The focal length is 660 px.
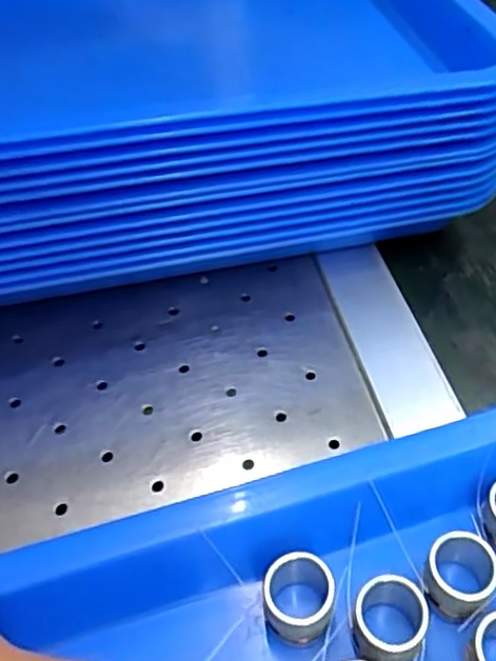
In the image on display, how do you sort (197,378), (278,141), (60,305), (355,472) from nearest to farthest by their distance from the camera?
(355,472) < (278,141) < (197,378) < (60,305)

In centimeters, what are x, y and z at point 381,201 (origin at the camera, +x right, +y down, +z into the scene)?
(7.0, -6.7, 33.4)

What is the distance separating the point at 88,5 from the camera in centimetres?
49.2

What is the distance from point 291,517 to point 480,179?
204 mm

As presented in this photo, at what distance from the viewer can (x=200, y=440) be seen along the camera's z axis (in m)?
0.31

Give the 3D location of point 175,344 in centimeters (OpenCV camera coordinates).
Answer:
(-3.6, 0.7, 34.1)

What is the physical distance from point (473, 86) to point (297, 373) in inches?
6.35

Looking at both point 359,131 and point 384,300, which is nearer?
point 359,131

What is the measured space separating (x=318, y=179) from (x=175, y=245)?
78 millimetres

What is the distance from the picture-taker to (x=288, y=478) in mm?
251

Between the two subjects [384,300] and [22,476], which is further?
[384,300]

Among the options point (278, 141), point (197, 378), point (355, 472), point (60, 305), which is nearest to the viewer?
point (355, 472)

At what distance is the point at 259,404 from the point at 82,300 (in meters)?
0.12

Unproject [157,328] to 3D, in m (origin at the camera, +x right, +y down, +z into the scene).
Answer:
(-0.046, -0.001, 0.349)

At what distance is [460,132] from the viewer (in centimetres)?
31.0

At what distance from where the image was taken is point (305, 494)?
0.816 feet

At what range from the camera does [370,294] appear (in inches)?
14.24

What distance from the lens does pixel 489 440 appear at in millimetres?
257

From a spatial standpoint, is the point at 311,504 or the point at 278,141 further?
the point at 278,141

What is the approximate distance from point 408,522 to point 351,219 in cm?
15.4

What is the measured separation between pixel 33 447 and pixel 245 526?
0.374 feet

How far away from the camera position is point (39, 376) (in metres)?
0.33

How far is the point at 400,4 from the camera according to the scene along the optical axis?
0.48m
